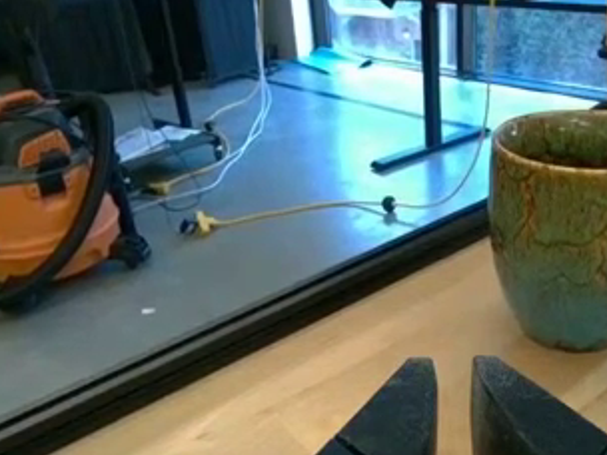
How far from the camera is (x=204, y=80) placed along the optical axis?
4952mm

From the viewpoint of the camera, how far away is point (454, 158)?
10.979 ft

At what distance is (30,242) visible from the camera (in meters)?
2.306

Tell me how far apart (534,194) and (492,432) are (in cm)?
23.5

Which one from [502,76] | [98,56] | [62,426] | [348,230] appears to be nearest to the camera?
[62,426]

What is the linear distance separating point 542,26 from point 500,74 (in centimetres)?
43.2

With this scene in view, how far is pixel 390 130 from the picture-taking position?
3854mm

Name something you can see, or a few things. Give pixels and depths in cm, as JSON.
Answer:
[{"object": "green-brown mug", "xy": [592, 230], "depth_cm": 29.0}]

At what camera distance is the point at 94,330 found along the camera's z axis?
7.100ft

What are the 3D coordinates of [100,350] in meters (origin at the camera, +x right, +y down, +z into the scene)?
(-0.619, 0.383, 2.056)

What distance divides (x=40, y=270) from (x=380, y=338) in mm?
2113

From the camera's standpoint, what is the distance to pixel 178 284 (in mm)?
2398

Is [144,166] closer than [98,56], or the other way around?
[144,166]

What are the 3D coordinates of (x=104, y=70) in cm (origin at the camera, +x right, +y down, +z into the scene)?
(-106.5, -84.6, 373.0)

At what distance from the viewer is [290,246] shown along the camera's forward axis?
2.600 m

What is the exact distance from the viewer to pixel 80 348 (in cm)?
207.1

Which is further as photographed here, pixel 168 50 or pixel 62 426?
pixel 168 50

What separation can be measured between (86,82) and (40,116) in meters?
1.433
